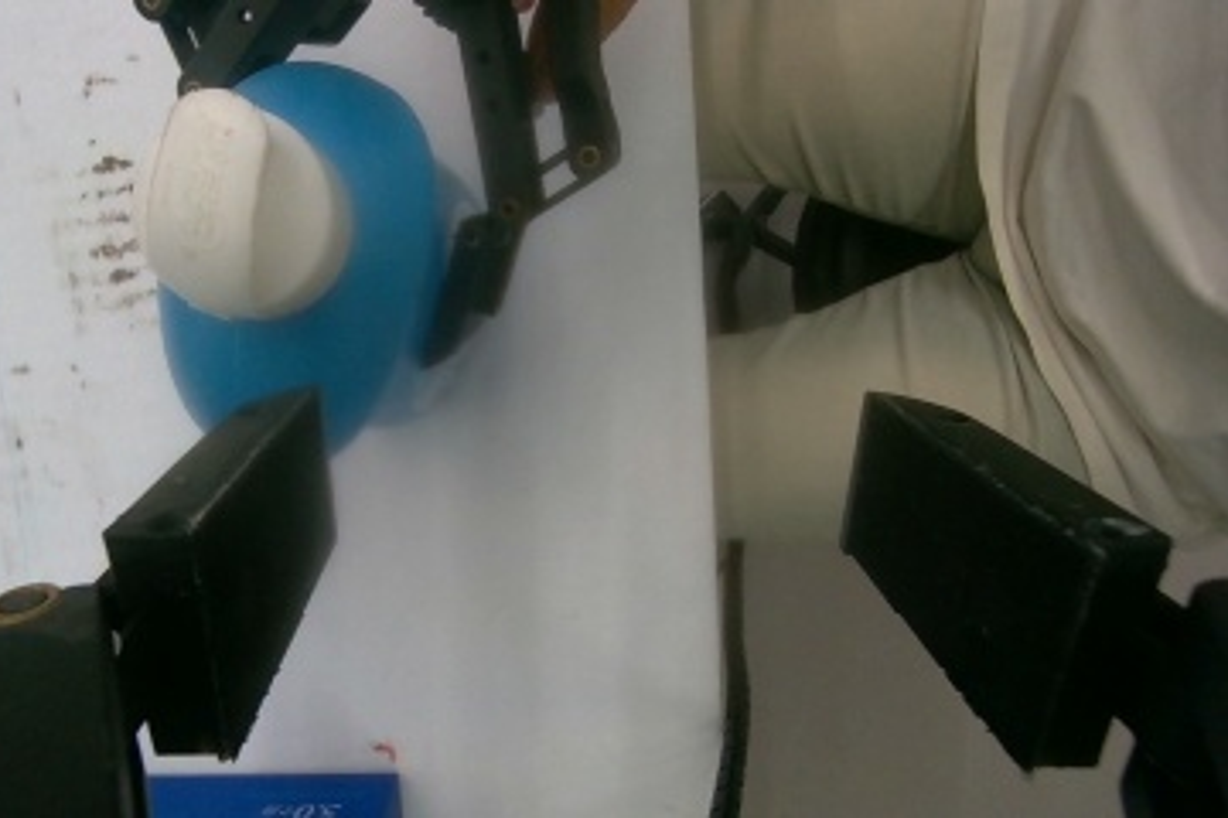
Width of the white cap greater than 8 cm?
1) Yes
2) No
2) No
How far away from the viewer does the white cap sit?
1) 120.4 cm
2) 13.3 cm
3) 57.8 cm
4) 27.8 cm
2) 13.3 cm
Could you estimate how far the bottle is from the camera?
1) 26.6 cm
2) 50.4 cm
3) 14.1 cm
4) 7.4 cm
3) 14.1 cm
